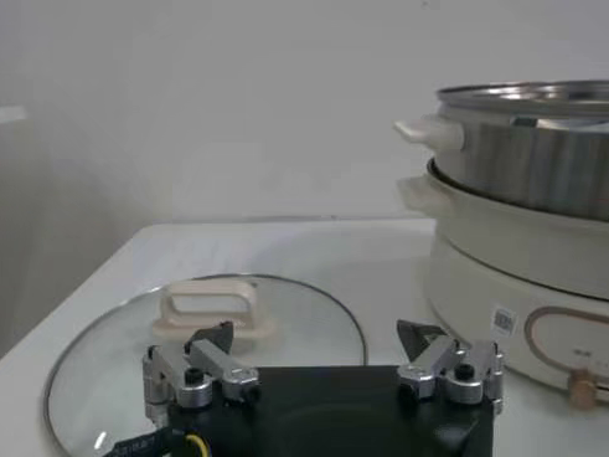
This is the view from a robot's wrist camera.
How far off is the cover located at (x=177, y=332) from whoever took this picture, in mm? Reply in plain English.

The estimated depth of the cover located at (x=177, y=332) from the camera is 382 millimeters.

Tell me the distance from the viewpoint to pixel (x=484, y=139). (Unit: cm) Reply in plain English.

The z-distance from the camera to pixel (x=484, y=139) is 30.6 centimeters.

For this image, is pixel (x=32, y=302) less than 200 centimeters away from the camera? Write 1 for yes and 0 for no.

1

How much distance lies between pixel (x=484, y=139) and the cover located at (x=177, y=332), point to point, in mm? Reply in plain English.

The real-world distance between pixel (x=484, y=139) and the cover located at (x=177, y=332) is approximately 310 millimeters.

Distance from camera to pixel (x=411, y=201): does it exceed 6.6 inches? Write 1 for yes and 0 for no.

1

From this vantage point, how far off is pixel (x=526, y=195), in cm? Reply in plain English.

From where the picture was taken, pixel (x=526, y=195) is about 28.5 centimeters away.

